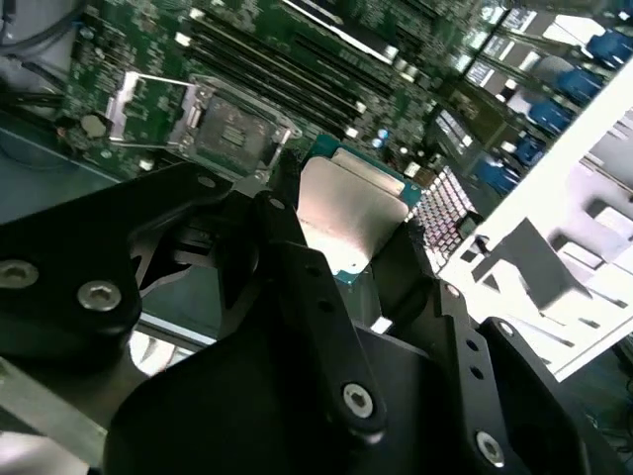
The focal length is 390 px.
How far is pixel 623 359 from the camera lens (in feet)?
3.59

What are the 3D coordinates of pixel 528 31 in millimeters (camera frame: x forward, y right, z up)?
(296, 163, 156)

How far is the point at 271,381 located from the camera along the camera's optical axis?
68 millimetres

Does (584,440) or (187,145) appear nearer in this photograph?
(584,440)

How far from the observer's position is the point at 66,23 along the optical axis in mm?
276

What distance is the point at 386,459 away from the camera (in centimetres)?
6.1

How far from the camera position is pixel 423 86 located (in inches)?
12.52

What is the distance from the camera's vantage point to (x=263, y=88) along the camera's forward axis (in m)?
0.32

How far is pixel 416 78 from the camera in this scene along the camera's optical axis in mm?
256

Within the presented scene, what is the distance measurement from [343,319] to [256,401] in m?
0.02

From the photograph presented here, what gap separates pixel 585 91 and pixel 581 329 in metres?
0.40

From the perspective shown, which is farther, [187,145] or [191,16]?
[187,145]

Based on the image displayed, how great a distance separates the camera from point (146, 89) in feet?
1.08

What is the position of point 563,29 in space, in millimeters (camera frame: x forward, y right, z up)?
(295, 189, 157)

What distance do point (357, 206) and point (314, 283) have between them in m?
0.07

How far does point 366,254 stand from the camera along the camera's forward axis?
0.511ft

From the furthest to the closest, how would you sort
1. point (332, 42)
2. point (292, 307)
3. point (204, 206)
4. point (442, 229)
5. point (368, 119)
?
1. point (368, 119)
2. point (332, 42)
3. point (442, 229)
4. point (204, 206)
5. point (292, 307)

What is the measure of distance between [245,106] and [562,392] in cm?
30.6

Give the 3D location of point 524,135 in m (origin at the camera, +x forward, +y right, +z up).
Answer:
(0.229, 0.123, 0.059)

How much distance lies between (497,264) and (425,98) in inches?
6.95

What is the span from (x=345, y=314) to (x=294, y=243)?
22 mm

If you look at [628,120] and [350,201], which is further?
[628,120]

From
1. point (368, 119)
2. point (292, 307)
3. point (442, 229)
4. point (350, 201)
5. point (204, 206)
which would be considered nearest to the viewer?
point (292, 307)
